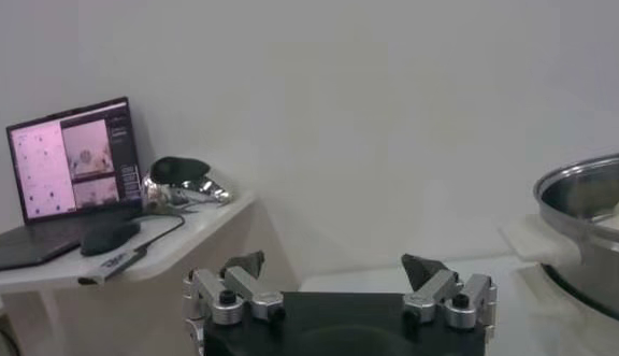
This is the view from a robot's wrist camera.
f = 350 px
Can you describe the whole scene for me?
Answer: A gripper with two dark-tipped metal fingers reaches in from the bottom, facing a bare, pale wall. On the left, a white shelf holds a laptop with its screen on, a dark mouse-like object, a small device on a cable and something shiny and crumpled. On the right, a shiny metal pot sits partly out of view near a white surface.
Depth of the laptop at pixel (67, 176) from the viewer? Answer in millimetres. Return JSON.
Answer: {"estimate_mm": 817}
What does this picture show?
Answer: It shows a black and silver gripper in front of a plain pale wall, with a laptop on a white shelf to the left and part of a metal pot to the right.
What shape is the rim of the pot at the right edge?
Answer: The rim looks round, though part of it is cut off by the edge of the photo.
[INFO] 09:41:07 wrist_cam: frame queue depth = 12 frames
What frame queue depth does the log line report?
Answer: The log line reports a queue depth of 12 frames.
